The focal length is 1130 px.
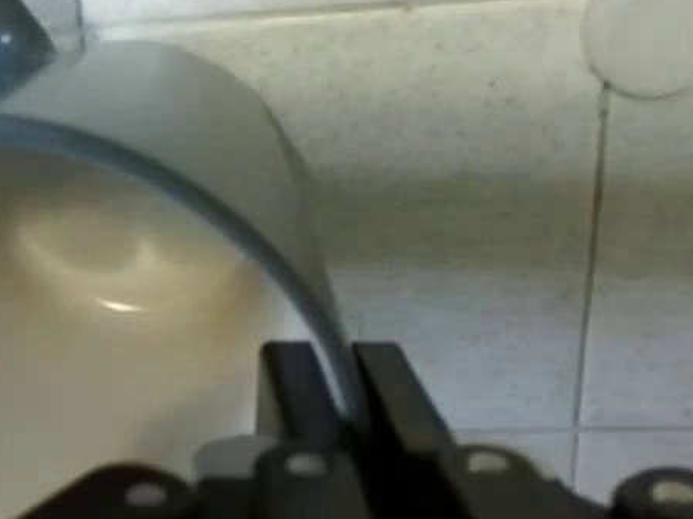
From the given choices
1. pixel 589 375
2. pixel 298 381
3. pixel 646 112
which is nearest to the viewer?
pixel 298 381

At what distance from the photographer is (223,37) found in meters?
0.24

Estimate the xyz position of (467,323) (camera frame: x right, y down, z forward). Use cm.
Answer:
(2.7, 1.5, 27.3)

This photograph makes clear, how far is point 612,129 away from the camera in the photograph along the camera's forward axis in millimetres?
250

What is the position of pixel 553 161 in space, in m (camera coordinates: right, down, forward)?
(0.042, -0.020, 0.254)

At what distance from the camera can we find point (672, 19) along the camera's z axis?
0.24 m

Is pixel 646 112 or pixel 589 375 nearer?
pixel 646 112

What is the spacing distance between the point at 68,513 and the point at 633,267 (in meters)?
0.18

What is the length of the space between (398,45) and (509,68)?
0.075 feet

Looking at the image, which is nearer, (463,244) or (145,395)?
(145,395)

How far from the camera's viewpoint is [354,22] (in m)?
0.24

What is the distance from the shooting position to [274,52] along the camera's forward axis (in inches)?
9.52

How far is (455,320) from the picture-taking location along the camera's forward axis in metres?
0.27

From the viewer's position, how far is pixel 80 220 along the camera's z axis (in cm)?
22.9

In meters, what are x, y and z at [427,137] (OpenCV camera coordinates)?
(0.016, -0.026, 0.251)

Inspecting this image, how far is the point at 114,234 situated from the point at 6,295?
26 mm

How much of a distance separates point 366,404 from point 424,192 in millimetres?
107

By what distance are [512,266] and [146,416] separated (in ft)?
0.30

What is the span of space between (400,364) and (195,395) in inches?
2.82

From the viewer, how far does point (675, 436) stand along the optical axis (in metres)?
0.29

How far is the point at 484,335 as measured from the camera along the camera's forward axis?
274mm

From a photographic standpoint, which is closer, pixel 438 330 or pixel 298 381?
pixel 298 381

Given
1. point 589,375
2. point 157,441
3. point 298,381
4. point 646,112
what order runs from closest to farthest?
1. point 298,381
2. point 157,441
3. point 646,112
4. point 589,375
